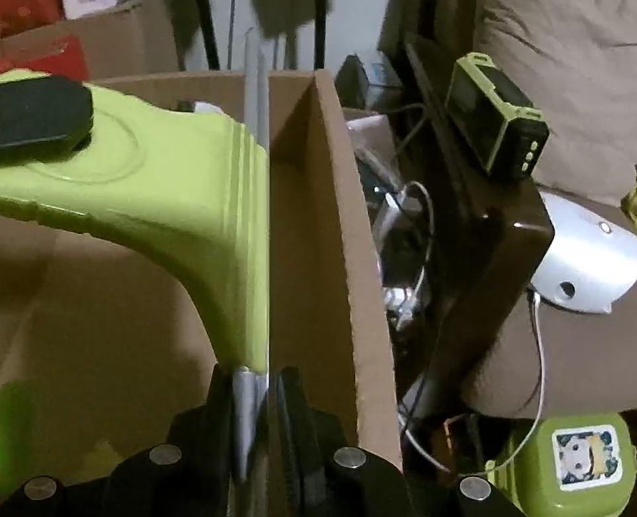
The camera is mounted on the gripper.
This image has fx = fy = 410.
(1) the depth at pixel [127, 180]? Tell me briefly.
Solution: Estimated at 7.2 cm.
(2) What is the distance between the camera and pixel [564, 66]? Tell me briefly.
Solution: Maybe 59.9 cm.
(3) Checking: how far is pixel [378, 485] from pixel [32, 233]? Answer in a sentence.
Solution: They're about 28.6 cm apart.
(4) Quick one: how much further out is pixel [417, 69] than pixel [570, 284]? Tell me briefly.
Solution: Roughly 18.3 cm farther from the camera.
